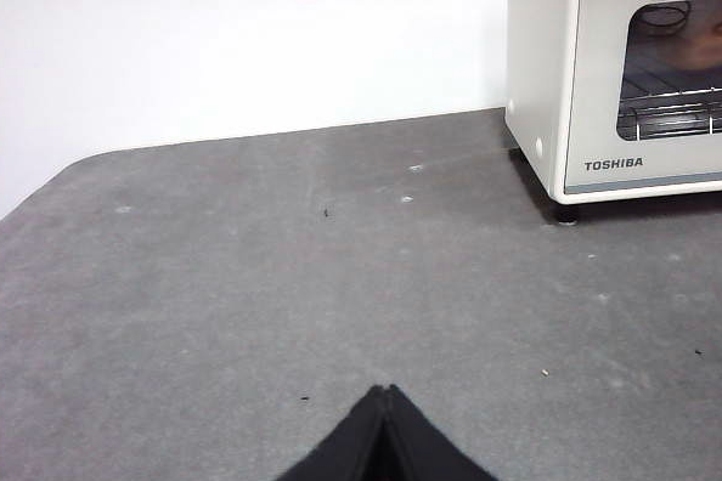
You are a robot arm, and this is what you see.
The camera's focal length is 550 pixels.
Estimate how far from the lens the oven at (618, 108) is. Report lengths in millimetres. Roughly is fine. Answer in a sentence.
The camera sees the oven at (618, 108) at a depth of 380 mm.
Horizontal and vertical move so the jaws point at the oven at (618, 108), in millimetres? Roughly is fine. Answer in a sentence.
To aim the arm at the oven at (618, 108), jog it 160 mm to the right and 56 mm up.
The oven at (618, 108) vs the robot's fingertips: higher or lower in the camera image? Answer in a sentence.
In the camera image, the oven at (618, 108) appears higher than the robot's fingertips.
